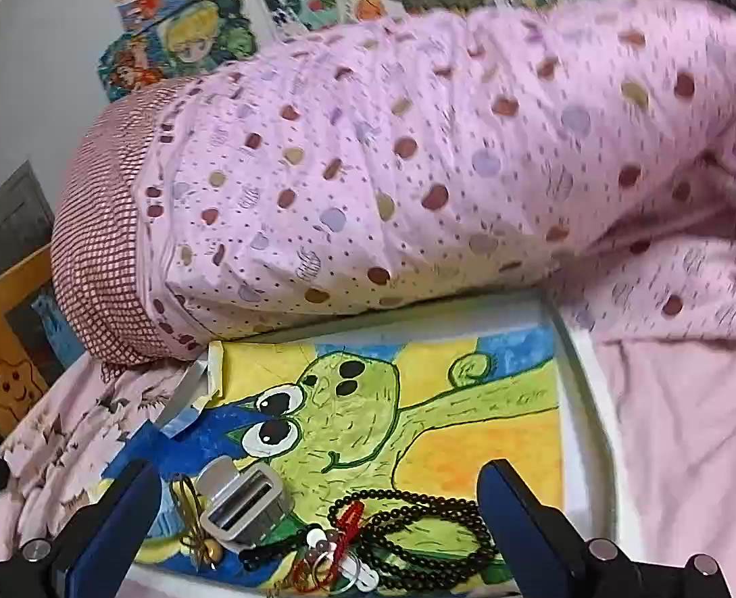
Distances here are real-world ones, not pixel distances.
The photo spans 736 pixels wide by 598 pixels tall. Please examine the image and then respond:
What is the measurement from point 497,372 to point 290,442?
17.0 cm

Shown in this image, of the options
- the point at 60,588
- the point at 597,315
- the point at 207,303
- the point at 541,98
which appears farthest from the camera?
the point at 207,303

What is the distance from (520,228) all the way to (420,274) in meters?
0.080

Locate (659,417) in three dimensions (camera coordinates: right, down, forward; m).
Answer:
(0.198, 0.070, 0.220)

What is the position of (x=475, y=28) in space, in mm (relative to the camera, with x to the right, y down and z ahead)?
(103, -246, 310)

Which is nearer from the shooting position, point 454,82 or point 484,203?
point 484,203

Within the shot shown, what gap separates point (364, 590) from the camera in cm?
17.9

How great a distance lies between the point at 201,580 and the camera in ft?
0.646

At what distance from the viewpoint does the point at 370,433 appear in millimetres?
294

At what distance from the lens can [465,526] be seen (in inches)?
8.03

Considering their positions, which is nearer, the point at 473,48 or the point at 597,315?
the point at 473,48

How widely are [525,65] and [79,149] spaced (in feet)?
2.028

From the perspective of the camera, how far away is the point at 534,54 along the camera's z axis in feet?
0.779

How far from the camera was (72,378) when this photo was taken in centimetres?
47.5

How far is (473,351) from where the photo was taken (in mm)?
336

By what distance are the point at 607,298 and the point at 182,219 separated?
14.99 inches

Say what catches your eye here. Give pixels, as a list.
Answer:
- black bead necklace (428, 530)

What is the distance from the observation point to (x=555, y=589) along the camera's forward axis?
0.208 feet
